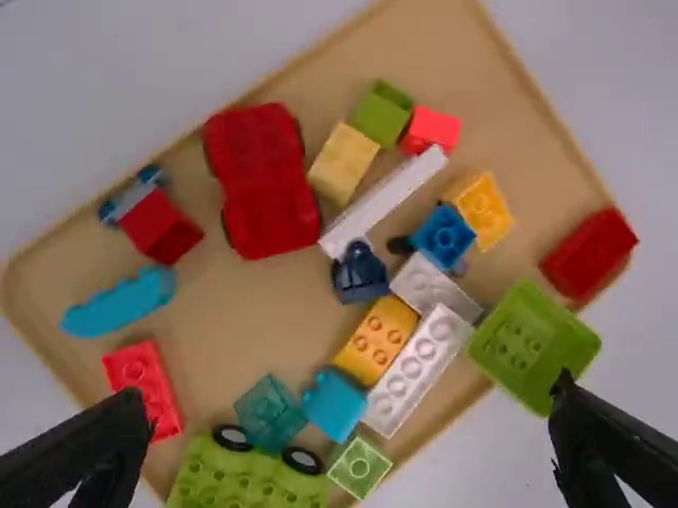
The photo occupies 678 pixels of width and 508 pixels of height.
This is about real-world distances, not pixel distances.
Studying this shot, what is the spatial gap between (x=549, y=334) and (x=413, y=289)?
3.77 inches

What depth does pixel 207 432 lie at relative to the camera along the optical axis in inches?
10.88

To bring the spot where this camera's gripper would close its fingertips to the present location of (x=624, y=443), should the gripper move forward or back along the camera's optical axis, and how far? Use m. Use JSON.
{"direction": "back", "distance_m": 0.025}

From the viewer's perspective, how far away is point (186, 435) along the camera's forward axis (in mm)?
275

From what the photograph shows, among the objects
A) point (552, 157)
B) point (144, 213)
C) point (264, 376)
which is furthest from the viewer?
point (552, 157)

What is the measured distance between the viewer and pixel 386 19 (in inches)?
11.62

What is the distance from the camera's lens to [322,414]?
26.5cm

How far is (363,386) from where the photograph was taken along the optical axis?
0.283 meters

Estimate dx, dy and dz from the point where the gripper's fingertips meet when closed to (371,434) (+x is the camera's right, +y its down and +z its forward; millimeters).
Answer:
(16, 89, 194)

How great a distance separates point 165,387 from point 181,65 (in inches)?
8.48

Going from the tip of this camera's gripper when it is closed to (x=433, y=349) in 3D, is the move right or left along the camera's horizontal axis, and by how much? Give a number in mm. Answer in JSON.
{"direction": "right", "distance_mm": 57}

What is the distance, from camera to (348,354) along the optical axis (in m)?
0.273

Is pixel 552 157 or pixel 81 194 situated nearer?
pixel 81 194

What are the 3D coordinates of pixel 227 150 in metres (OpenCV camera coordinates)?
(-0.074, -0.066, 0.254)

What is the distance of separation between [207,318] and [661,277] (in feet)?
1.156

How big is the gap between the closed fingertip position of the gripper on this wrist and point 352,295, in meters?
0.164

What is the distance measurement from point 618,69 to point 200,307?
0.367 meters

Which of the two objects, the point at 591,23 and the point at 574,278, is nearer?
the point at 574,278

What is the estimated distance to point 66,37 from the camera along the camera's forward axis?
270 millimetres

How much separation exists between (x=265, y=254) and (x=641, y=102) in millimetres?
320

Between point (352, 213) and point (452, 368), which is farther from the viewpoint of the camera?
point (452, 368)

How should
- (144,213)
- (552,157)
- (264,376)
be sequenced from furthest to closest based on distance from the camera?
1. (552,157)
2. (264,376)
3. (144,213)

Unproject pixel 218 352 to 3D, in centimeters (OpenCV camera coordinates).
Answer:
(-8.8, 6.4, 27.9)

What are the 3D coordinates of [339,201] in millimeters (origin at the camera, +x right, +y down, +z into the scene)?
(-6, -38, 278)

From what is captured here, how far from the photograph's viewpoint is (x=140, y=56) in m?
0.276

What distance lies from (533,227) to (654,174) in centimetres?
11.7

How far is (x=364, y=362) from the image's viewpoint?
0.897 ft
